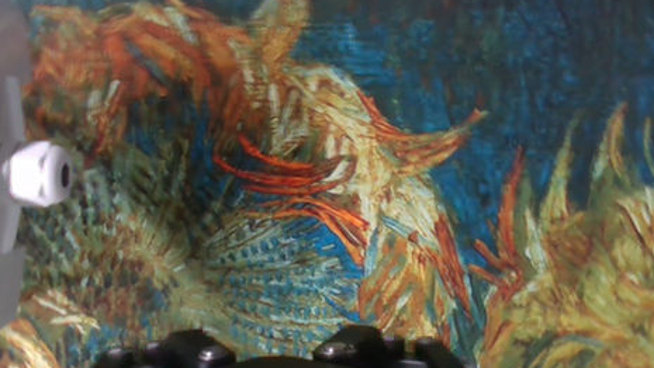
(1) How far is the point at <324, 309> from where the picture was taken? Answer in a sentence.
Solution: That's 43.1 centimetres.
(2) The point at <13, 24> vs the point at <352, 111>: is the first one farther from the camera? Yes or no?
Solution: No
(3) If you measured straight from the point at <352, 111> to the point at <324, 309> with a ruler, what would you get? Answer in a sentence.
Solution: That's roughly 13.5 centimetres.
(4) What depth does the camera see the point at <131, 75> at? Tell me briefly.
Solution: Roughly 41.7 centimetres from the viewpoint.
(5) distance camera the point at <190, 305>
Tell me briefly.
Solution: Close to 42.3 centimetres.
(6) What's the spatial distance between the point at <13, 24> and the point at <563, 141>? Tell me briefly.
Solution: Around 34.5 centimetres.
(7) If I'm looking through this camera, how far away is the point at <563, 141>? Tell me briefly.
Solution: 44.0 centimetres from the camera.
